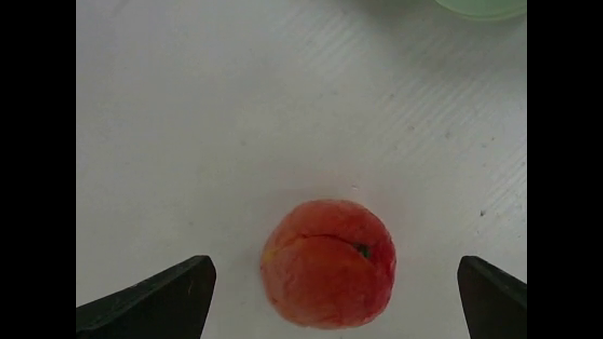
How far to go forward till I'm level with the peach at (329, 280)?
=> 0.016 meters
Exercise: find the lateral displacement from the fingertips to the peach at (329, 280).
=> left: 0.003 meters
